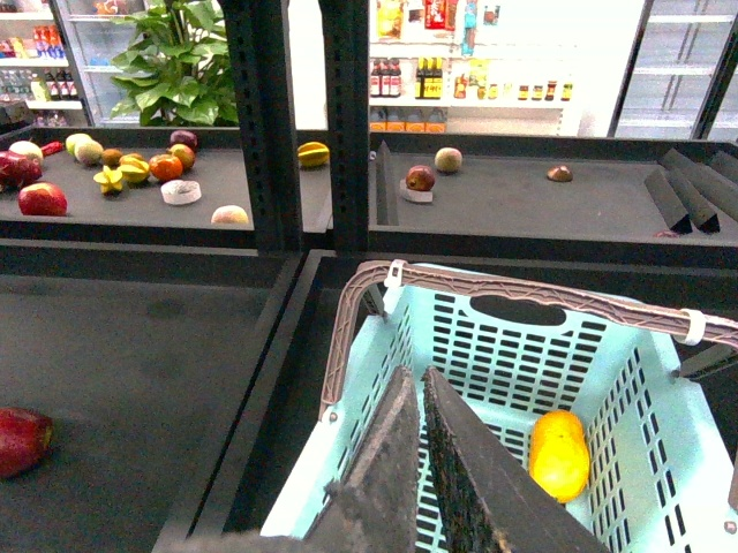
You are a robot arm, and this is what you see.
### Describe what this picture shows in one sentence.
A gripper reaches over a pale turquoise shopping basket holding a yellow fruit, in a store-like setting with dark display shelves of scattered fruit and stocked drink shelves behind.

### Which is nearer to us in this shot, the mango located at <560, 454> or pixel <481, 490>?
Pixel <481, 490>.

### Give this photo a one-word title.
Groceries

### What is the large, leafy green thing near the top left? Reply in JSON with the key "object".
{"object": "plant"}

